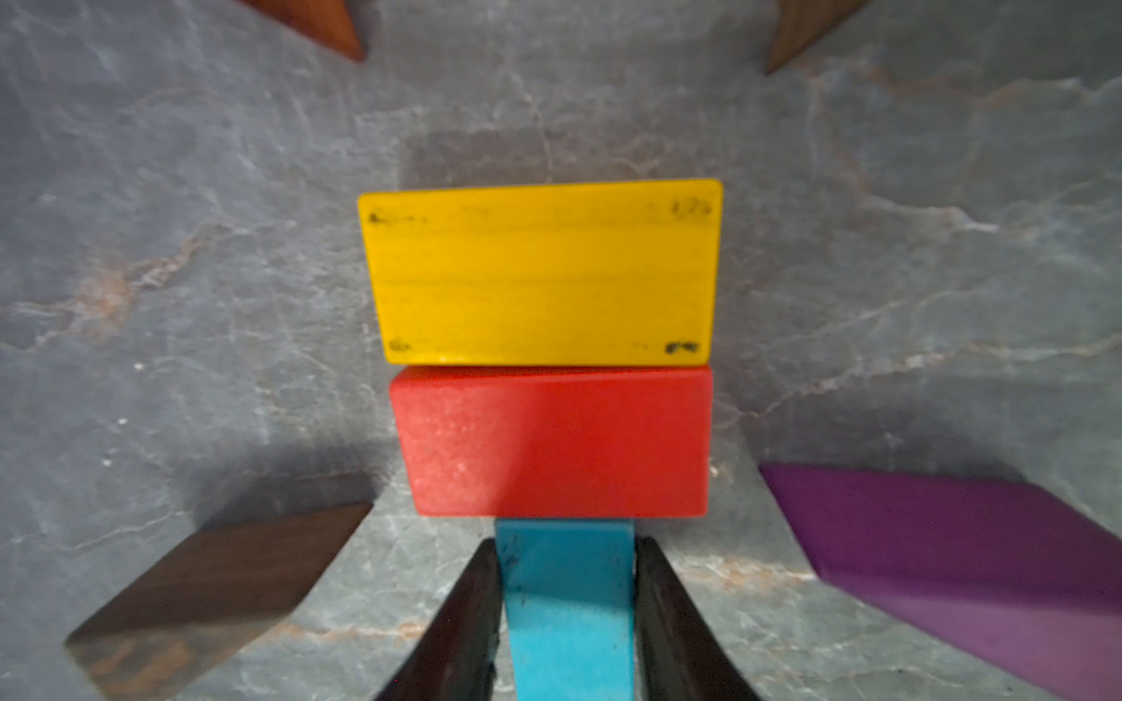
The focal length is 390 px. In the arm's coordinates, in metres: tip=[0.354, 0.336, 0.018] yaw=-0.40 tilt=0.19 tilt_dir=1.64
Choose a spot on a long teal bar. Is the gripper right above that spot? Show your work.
Long teal bar: at (567, 600)
Where the gripper would land: (564, 566)
Error right in the image: about 0.001 m
Error up in the image: about 0.000 m
Image right, in the arm's axes = (cos(yaw), sin(yaw)) = (cos(-0.40), sin(-0.40)) = (0.921, -0.389)
Image up, in the arm's axes = (-sin(yaw), cos(yaw)) = (0.389, 0.921)
Move = error right * image right + error up * image up = 0.001 * (0.921, -0.389) + 0.000 * (0.389, 0.921) = (0.001, 0.000) m
Target = tip + move = (0.354, 0.336) + (0.001, 0.000) = (0.355, 0.336) m
Distance to move = sqrt(0.001^2 + 0.000^2) = 0.001 m
Lined up (within 0.02 m)? 0.001 < 0.02, so yes
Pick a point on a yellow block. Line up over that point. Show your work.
Yellow block: at (540, 273)
Where the gripper would land: (564, 566)
Error right in the image: about -0.005 m
Error up in the image: about 0.068 m
Image right, in the arm's axes = (cos(yaw), sin(yaw)) = (cos(-0.40), sin(-0.40)) = (0.921, -0.389)
Image up, in the arm's axes = (-sin(yaw), cos(yaw)) = (0.389, 0.921)
Move = error right * image right + error up * image up = -0.005 * (0.921, -0.389) + 0.068 * (0.389, 0.921) = (0.022, 0.065) m
Target = tip + move = (0.354, 0.336) + (0.022, 0.065) = (0.376, 0.401) m
Distance to move = sqrt(0.022^2 + 0.065^2) = 0.069 m
Lined up before the move (within 0.02 m)? 0.069 >= 0.02, so no
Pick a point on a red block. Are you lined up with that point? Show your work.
Red block: at (553, 443)
Where the gripper would land: (564, 566)
Error right in the image: about -0.002 m
Error up in the image: about 0.037 m
Image right, in the arm's axes = (cos(yaw), sin(yaw)) = (cos(-0.40), sin(-0.40)) = (0.921, -0.389)
Image up, in the arm's axes = (-sin(yaw), cos(yaw)) = (0.389, 0.921)
Move = error right * image right + error up * image up = -0.002 * (0.921, -0.389) + 0.037 * (0.389, 0.921) = (0.013, 0.035) m
Target = tip + move = (0.354, 0.336) + (0.013, 0.035) = (0.367, 0.371) m
Distance to move = sqrt(0.013^2 + 0.035^2) = 0.037 m
Lined up (within 0.02 m)? 0.037 >= 0.02, so no
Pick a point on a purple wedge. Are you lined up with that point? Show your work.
Purple wedge: at (959, 559)
Where the gripper would land: (564, 566)
Error right in the image: about 0.069 m
Error up in the image: about 0.024 m
Image right, in the arm's axes = (cos(yaw), sin(yaw)) = (cos(-0.40), sin(-0.40)) = (0.921, -0.389)
Image up, in the arm's axes = (-sin(yaw), cos(yaw)) = (0.389, 0.921)
Move = error right * image right + error up * image up = 0.069 * (0.921, -0.389) + 0.024 * (0.389, 0.921) = (0.073, -0.005) m
Target = tip + move = (0.354, 0.336) + (0.073, -0.005) = (0.427, 0.331) m
Distance to move = sqrt(0.073^2 + (-0.005)^2) = 0.073 m
Lined up (within 0.02 m)? 0.073 >= 0.02, so no
